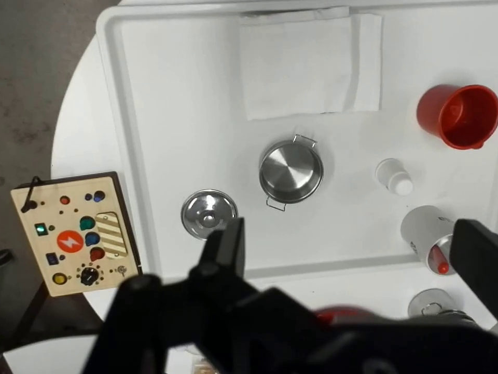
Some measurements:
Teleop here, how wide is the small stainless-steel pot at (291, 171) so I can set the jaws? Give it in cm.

~10.3 centimetres

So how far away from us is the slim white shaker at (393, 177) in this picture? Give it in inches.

~22.8 inches

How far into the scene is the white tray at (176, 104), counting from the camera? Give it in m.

~0.568 metres

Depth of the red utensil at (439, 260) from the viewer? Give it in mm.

~559 millimetres

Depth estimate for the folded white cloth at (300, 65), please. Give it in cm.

~55.4 centimetres

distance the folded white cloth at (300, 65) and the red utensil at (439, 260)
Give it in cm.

~35.0 centimetres

